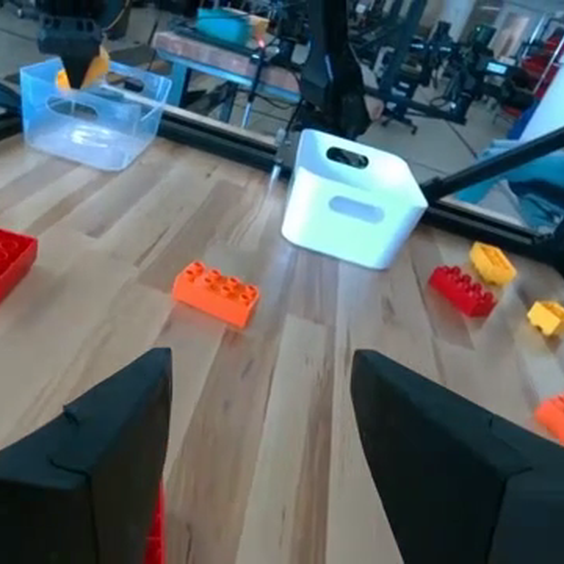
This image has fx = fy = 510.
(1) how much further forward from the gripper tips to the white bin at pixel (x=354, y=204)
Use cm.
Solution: About 41.6 centimetres, forward only.
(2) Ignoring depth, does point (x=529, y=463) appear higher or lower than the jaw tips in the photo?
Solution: Point (x=529, y=463) is lower in the photo.
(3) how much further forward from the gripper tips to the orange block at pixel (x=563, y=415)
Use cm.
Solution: About 23.1 centimetres, forward only.
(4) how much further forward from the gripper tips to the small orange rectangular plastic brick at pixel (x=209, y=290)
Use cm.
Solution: About 27.6 centimetres, forward only.
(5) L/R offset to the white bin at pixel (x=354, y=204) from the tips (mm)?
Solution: 120 millimetres right.
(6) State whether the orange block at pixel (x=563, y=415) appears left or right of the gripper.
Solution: It's right for the orange block at pixel (x=563, y=415).
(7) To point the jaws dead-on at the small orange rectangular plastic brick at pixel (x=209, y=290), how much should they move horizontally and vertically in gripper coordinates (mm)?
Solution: Move 23 millimetres left and 83 millimetres down.
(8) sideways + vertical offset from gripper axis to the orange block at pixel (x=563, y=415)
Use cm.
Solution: Shift 24.7 centimetres right and 16.8 centimetres down.
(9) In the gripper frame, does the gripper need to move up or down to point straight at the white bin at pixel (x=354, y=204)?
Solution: Move down.
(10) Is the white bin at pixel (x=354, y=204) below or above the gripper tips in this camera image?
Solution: The white bin at pixel (x=354, y=204) appears above the gripper tips in the camera image.
